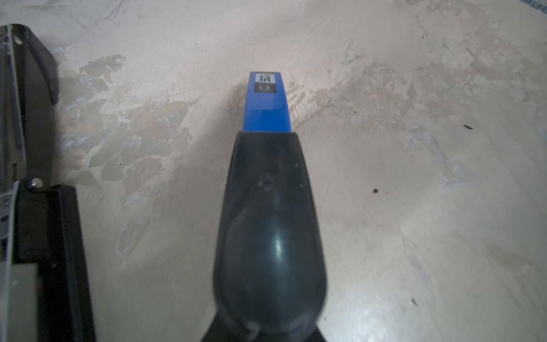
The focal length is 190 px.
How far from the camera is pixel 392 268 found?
0.415 ft

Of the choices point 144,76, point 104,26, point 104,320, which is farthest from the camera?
point 104,26

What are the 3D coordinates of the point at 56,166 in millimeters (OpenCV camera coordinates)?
(-150, 1, 139)

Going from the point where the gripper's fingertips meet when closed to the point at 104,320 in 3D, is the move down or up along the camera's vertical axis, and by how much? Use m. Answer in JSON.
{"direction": "down", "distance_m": 0.031}

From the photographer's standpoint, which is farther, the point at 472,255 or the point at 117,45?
the point at 117,45

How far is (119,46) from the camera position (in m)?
0.188

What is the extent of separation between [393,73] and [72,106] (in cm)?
29.9

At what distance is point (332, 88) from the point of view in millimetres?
183

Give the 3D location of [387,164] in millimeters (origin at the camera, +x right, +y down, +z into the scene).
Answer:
(102, -1, 156)

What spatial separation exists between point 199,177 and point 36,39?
180mm

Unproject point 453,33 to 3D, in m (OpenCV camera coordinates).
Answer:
(0.227, -0.146, 0.227)

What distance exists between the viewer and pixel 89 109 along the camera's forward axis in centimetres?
15.9

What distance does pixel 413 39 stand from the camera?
8.61 inches

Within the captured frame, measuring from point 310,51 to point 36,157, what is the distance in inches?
9.24

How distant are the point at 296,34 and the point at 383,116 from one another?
0.123 metres

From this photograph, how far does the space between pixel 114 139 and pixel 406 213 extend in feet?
0.750

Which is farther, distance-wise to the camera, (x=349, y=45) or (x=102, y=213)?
(x=349, y=45)

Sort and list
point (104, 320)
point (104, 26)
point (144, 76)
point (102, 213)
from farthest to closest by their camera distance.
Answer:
point (104, 26) → point (144, 76) → point (102, 213) → point (104, 320)

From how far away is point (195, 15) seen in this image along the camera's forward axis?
8.35 inches

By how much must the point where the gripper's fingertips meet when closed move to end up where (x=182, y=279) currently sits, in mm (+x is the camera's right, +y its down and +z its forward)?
(-48, 15, 23)

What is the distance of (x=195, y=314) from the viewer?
0.111 metres

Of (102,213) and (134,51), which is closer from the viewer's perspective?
(102,213)

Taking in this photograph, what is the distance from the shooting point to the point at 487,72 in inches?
8.07

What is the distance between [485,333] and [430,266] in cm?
4.0

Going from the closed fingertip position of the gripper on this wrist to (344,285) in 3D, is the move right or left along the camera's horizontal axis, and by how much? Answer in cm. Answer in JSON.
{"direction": "right", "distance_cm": 5.3}

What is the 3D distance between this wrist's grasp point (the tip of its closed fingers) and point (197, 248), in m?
0.051

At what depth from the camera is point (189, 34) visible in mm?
200
